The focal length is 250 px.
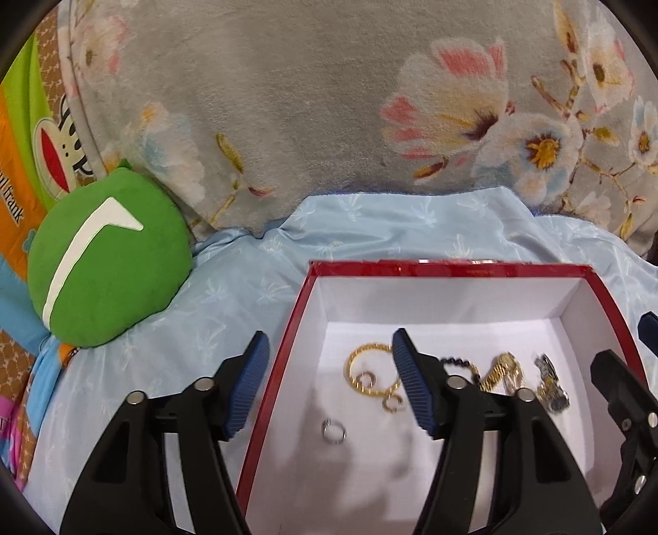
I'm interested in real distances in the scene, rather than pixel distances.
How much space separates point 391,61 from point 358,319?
0.998 ft

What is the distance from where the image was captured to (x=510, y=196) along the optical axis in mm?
292

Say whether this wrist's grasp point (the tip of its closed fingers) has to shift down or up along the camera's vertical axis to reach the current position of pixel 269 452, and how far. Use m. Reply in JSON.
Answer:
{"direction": "down", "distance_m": 0.087}

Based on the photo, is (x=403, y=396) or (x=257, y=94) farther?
(x=257, y=94)

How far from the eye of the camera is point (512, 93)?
0.665 feet

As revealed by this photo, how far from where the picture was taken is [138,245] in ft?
1.031

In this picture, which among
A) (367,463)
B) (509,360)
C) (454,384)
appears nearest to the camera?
(454,384)

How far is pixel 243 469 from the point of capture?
0.100m

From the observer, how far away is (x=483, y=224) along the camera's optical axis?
0.308 meters

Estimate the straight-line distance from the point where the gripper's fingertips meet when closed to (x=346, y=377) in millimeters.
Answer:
126

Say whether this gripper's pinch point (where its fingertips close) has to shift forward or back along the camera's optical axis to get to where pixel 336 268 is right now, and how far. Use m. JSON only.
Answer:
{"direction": "forward", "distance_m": 0.109}

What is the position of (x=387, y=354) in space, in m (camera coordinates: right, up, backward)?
(0.060, -0.090, -0.244)

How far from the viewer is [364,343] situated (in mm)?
259

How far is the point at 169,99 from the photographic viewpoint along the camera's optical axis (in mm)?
245

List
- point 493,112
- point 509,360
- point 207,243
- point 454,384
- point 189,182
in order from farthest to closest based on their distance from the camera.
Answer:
1. point 207,243
2. point 189,182
3. point 493,112
4. point 509,360
5. point 454,384

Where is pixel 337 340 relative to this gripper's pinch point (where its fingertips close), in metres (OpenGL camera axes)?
(0.010, -0.044, -0.137)

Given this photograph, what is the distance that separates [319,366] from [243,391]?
177mm

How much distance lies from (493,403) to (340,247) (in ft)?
0.972

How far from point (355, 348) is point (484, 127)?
1.076 ft

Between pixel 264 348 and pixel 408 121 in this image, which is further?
pixel 408 121

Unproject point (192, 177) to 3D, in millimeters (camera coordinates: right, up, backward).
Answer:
(-221, 144, -349)

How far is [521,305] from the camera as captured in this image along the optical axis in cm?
22.2

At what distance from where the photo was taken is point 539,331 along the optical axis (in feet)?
0.731

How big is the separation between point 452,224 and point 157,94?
18.35 inches

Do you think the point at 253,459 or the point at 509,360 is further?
the point at 509,360

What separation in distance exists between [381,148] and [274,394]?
31.4 cm

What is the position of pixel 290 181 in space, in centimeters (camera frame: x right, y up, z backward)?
(-5.8, 12.8, -36.1)
